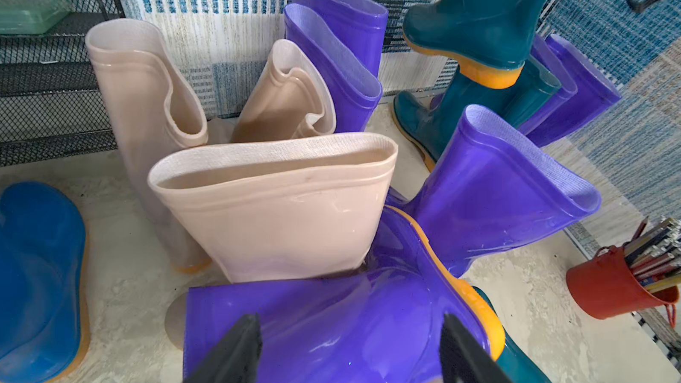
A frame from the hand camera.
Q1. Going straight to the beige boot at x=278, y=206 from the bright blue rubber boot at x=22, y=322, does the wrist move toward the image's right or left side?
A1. Right

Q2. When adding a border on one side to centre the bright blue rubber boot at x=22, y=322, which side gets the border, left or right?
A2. Left

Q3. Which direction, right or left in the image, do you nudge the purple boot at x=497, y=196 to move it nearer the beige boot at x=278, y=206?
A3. Left

